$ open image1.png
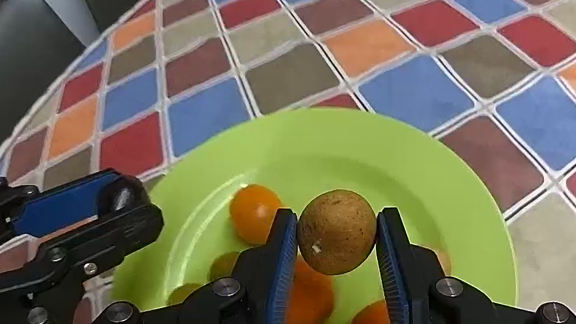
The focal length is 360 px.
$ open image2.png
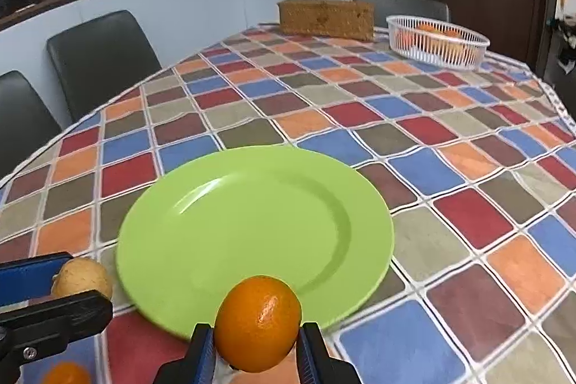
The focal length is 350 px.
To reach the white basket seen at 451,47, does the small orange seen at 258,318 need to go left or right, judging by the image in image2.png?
right

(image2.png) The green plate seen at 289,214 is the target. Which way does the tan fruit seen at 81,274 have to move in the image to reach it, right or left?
right

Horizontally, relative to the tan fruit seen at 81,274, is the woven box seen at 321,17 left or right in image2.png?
right

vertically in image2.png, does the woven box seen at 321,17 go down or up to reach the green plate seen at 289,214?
down

